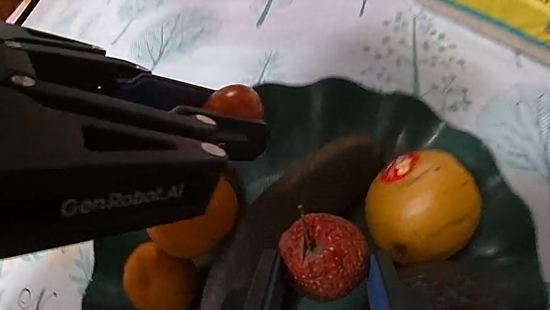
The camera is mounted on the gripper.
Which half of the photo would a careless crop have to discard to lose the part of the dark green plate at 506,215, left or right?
right
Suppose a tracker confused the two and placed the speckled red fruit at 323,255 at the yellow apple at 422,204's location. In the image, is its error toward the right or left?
right
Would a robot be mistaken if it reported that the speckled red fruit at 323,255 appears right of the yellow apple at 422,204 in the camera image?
yes
